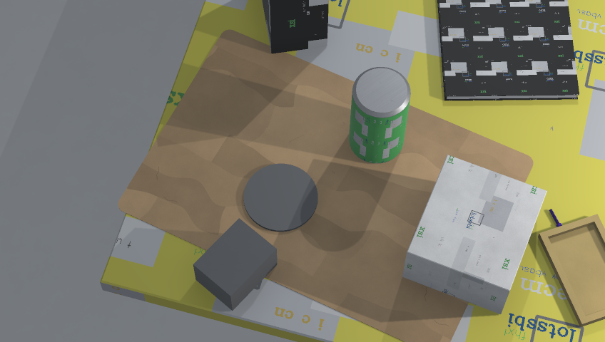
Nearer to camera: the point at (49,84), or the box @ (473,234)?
box @ (473,234)
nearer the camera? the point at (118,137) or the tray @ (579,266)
tray @ (579,266)
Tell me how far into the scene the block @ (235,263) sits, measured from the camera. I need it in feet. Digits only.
4.9
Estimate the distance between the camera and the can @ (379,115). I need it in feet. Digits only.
5.0
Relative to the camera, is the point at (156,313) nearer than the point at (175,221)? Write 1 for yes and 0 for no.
0
